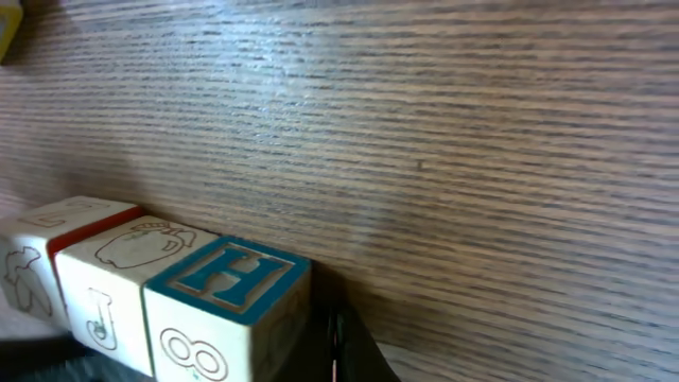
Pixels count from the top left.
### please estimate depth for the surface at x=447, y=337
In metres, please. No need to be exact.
0.09 metres.

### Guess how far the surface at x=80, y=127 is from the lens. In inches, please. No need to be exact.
5 inches.

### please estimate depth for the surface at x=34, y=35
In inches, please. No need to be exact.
4 inches.

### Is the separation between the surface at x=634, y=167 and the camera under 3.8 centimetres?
No.

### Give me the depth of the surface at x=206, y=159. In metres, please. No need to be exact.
0.10 metres.

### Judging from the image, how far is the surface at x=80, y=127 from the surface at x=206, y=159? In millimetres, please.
53 millimetres.

